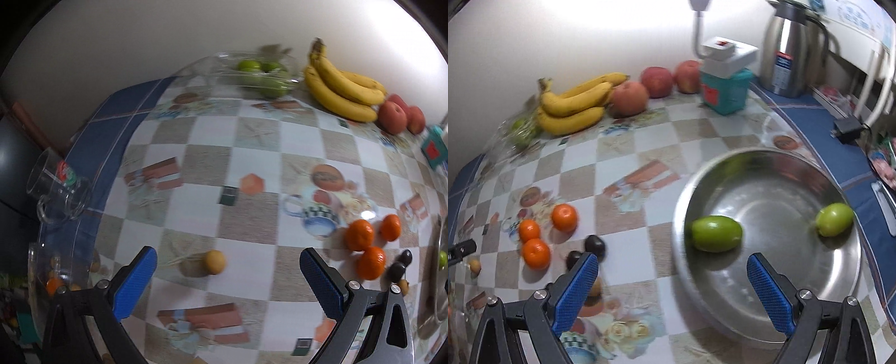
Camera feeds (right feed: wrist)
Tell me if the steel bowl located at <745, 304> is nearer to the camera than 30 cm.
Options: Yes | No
Yes
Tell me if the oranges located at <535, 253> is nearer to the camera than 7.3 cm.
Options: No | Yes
No
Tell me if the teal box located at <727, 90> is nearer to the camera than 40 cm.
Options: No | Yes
Yes
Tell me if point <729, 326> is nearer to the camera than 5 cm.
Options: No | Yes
No
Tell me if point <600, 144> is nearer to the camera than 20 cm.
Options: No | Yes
No
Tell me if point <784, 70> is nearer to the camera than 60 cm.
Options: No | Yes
Yes
